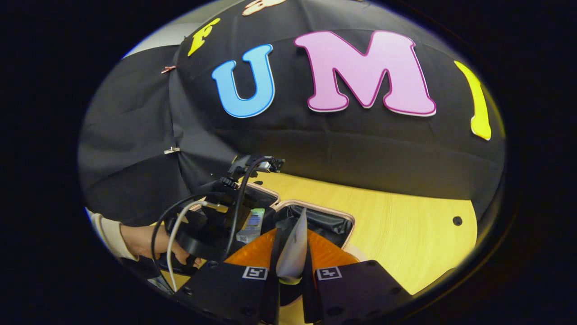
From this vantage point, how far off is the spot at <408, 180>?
35.6 cm
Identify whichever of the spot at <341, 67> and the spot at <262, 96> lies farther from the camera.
the spot at <262, 96>
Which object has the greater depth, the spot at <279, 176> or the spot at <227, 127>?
the spot at <279, 176>
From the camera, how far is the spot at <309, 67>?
31.3 cm
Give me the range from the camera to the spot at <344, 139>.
40.2 cm
